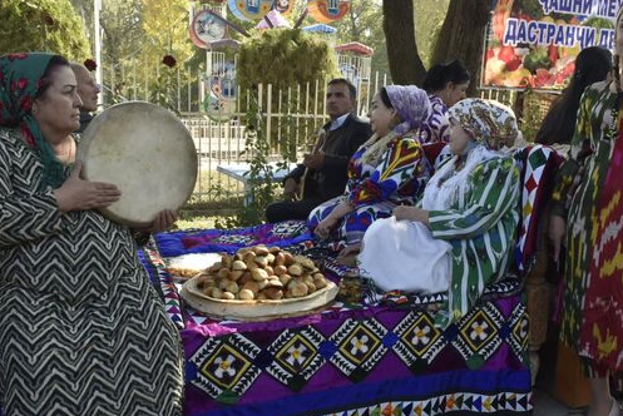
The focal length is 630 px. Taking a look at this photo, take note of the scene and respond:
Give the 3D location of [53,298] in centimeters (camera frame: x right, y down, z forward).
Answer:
(-92, 32, 225)

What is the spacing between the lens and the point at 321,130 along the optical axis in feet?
18.8

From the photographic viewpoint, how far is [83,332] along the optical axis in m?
2.21

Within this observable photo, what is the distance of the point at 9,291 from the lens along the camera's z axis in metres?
2.23

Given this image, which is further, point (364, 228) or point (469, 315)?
point (364, 228)

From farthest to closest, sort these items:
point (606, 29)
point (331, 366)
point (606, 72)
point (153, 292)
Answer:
point (606, 29) → point (606, 72) → point (331, 366) → point (153, 292)

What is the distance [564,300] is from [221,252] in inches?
84.2

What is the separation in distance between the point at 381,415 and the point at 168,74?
4442 millimetres

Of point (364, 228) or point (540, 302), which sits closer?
point (540, 302)

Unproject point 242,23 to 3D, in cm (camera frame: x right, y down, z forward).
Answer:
(-408, -1095, 3770)

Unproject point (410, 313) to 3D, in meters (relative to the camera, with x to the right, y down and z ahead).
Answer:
(0.49, 0.52, 3.11)

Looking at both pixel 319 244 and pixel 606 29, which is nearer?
pixel 319 244

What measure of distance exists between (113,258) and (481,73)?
7.09 meters

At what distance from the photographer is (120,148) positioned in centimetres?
243

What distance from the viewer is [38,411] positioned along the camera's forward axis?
6.90 feet

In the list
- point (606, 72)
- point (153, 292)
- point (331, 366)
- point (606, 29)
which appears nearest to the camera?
point (153, 292)

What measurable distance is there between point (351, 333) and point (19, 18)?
8954 mm

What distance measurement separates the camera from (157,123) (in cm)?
254

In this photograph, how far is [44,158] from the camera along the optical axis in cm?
232

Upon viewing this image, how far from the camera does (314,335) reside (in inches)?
116

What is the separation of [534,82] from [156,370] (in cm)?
816

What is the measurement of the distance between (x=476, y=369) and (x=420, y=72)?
4895mm

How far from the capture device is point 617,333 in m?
2.85
